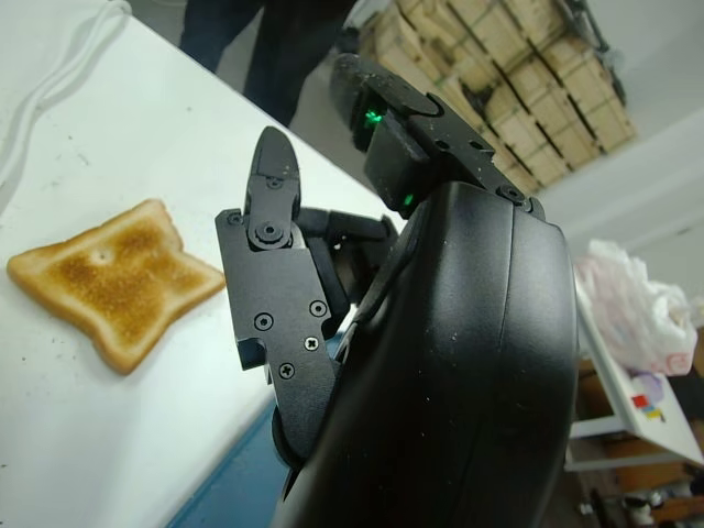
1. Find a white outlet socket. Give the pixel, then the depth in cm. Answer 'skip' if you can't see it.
skip
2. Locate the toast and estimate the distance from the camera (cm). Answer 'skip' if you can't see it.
(116,282), 21 cm
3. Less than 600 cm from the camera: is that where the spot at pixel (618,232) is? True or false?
true
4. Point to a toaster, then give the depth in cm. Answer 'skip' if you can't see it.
skip
